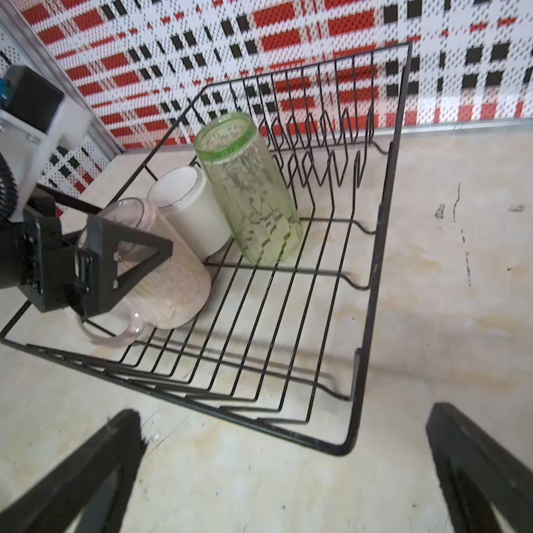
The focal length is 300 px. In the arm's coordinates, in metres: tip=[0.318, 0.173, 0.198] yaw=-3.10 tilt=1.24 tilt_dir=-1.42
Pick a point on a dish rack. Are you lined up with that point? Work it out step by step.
Dish rack: pixel (266, 361)
Going straight down, the gripper lands at: (352, 505)
Gap right in the picture ≈ -0.068 m
Gap up in the picture ≈ 0.112 m
Picture right, in the arm's axes = (cos(yaw), sin(yaw)) = (cos(-3.10), sin(-3.10)) = (-0.999, -0.042)
Picture up, in the arm's axes = (-sin(yaw), cos(yaw)) = (0.042, -0.999)
Move = gap right · picture right + gap up · picture up = -0.068 · (-0.999, -0.042) + 0.112 · (0.042, -0.999) = (0.073, -0.109) m
Goal = tip + move = (0.318, 0.173) + (0.073, -0.109) = (0.391, 0.064) m
Length of the move = √(0.073² + (-0.109)²) = 0.131 m
Lined up (within 0.02 m)? 0.131 ≥ 0.02, so no
